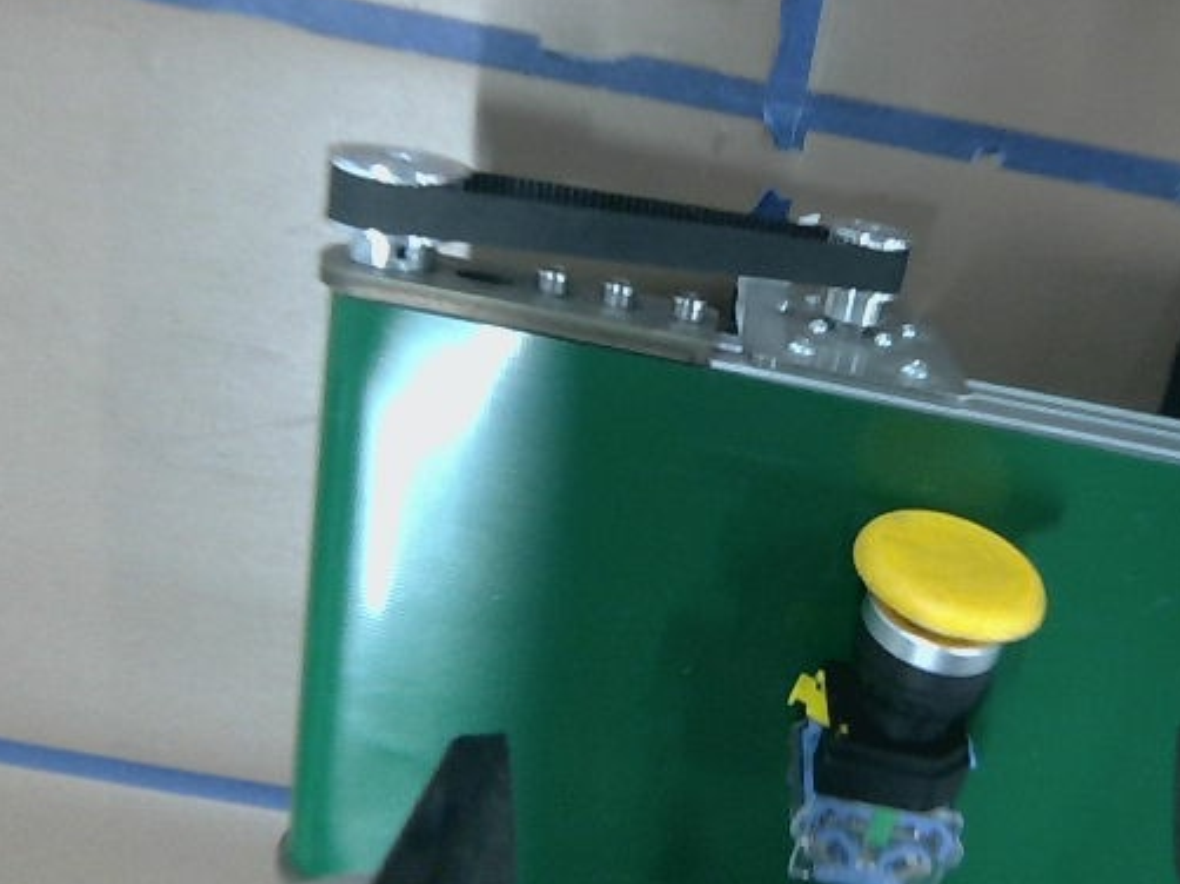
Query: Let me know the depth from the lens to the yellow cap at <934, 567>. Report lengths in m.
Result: 0.218 metres
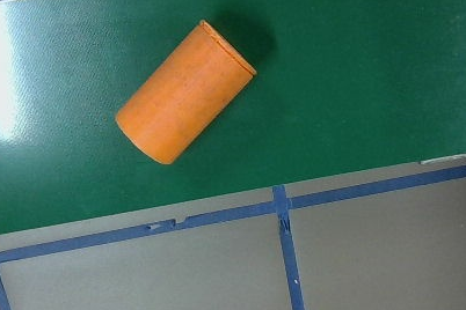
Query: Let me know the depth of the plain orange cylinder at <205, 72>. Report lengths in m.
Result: 0.321 metres
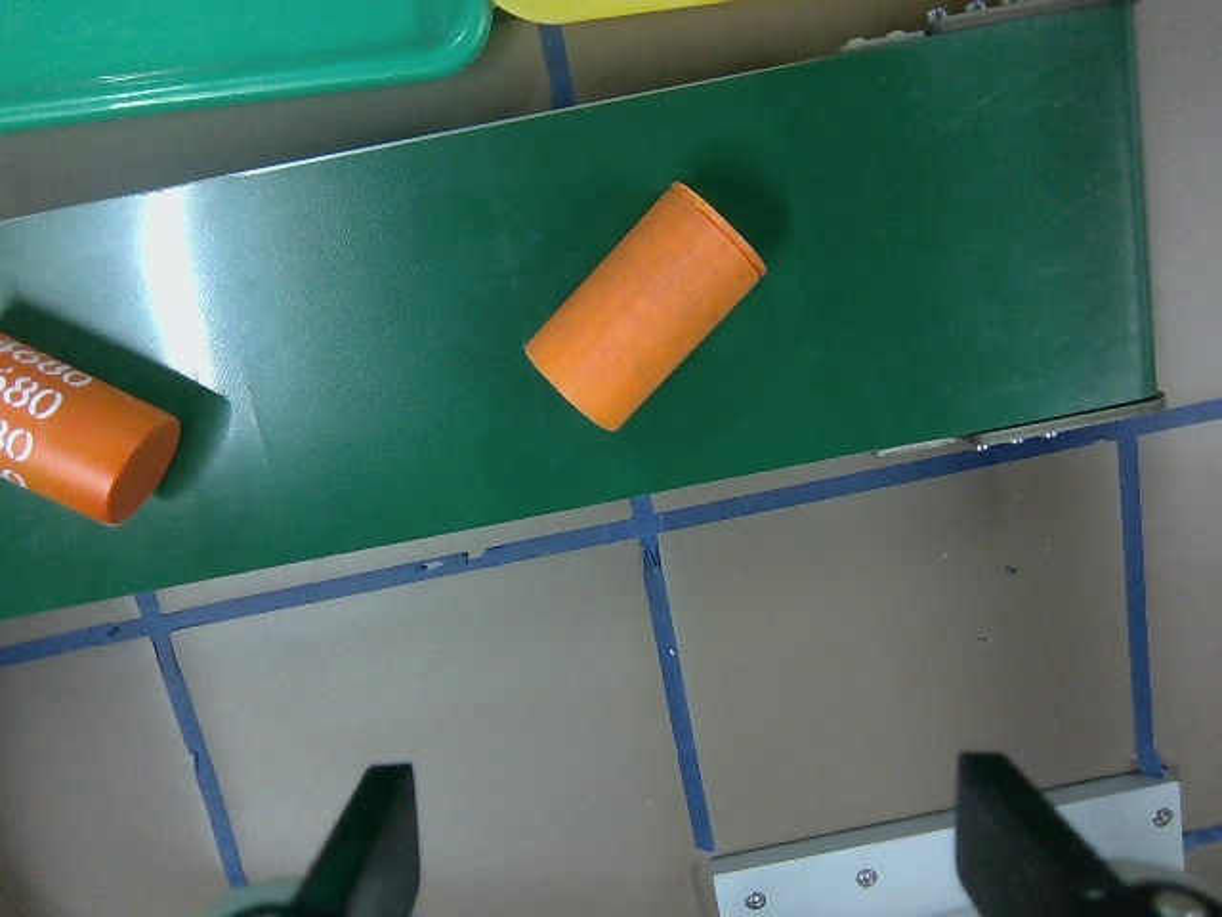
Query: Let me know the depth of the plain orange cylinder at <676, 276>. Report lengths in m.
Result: 0.310 metres
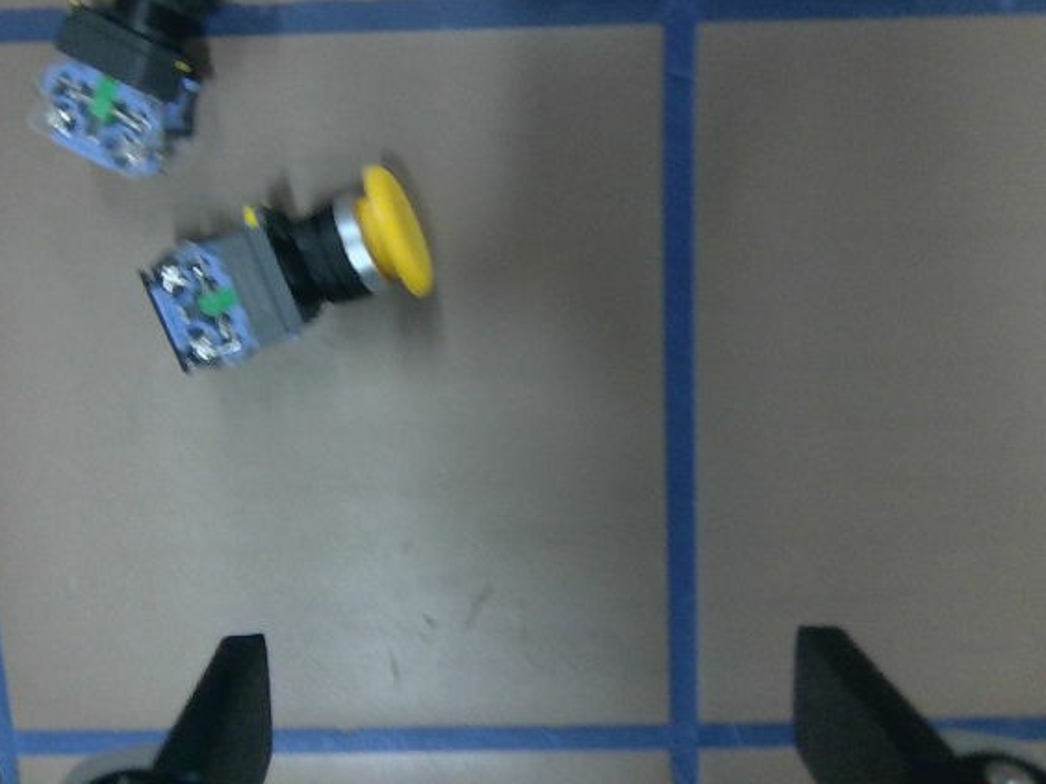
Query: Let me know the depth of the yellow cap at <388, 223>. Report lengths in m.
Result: 0.242 metres
